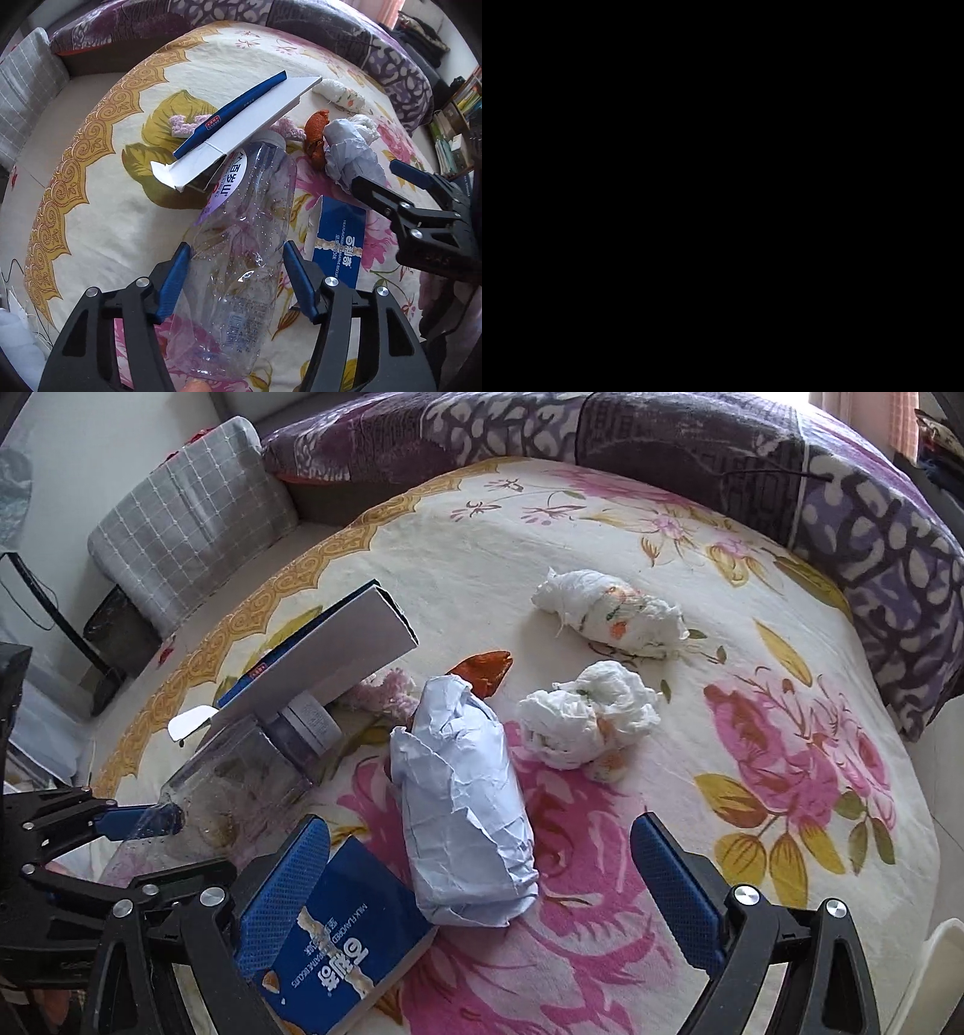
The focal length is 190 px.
In this picture, how far from the camera is the bottle at pixel (x=241, y=237)?
[1] 7 centimeters
[2] 10 centimeters
=> 2
How far is point (x=159, y=243) located from point (x=285, y=253)?
[1] 18 centimeters
[2] 11 centimeters
=> 2
camera to the white box at pixel (x=241, y=132) distance pls
[1] 21 centimeters
[2] 35 centimeters
[3] 12 centimeters
[4] 7 centimeters
=> 3
What is the range offset of point (x=318, y=182) behind point (x=285, y=253)?
[1] 8 centimeters
[2] 5 centimeters
=> 1
For this image, determine the depth of the blanket at pixel (x=99, y=210).
[1] 15 centimeters
[2] 48 centimeters
[3] 27 centimeters
=> 1
Pick the nearer of point (x=94, y=204) and point (x=231, y=320).
[1] point (x=231, y=320)
[2] point (x=94, y=204)
=> 1
Depth of point (x=159, y=243) from the viewer?
[1] 15 centimeters
[2] 3 centimeters
[3] 8 centimeters
[4] 5 centimeters
=> 1
